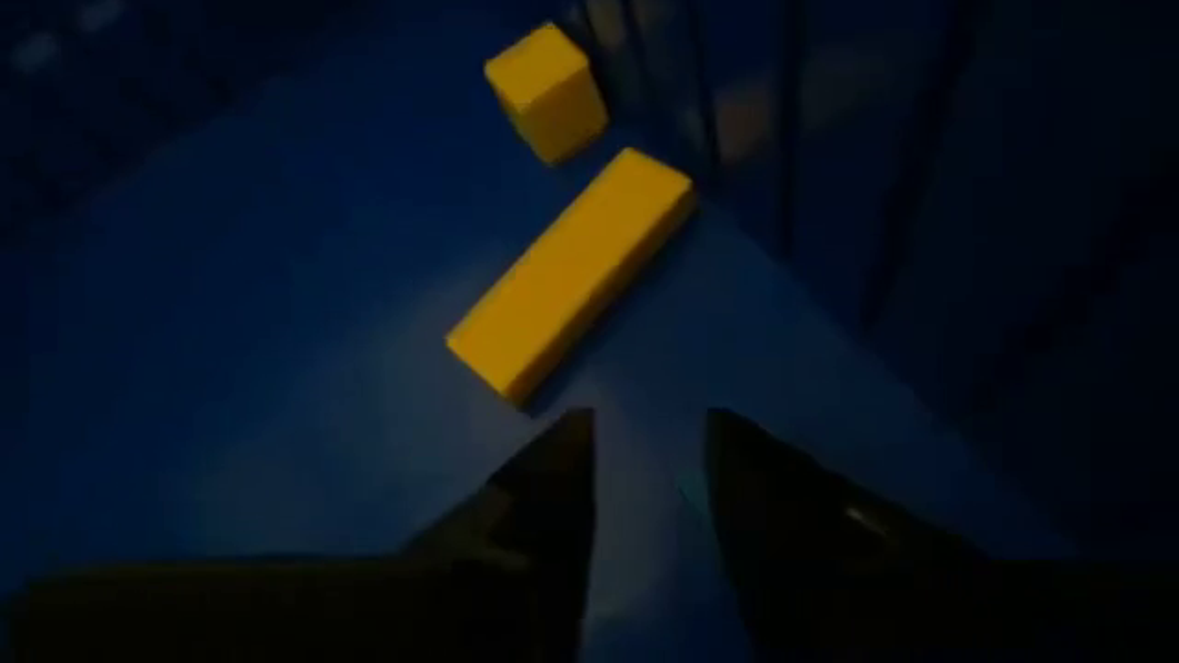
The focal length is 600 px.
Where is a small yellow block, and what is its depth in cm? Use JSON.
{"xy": [546, 87], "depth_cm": 20.5}
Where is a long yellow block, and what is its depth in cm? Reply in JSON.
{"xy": [566, 273], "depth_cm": 19.0}
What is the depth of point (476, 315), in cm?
18.9
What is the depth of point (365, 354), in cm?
21.3
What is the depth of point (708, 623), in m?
0.145
